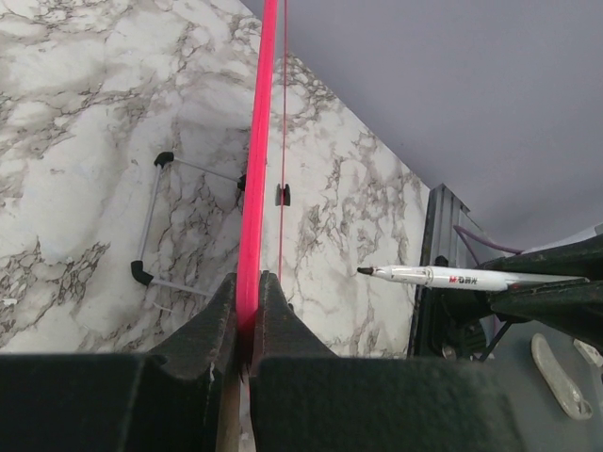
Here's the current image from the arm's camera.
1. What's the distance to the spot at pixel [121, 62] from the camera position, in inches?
18.5 inches
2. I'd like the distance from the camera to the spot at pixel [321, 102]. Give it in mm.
740 millimetres
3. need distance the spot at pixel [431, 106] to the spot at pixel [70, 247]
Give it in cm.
68.1 centimetres
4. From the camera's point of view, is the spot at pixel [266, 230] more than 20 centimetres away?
Yes
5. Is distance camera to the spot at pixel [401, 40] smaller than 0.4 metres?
No
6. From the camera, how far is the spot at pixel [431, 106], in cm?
79.1 centimetres
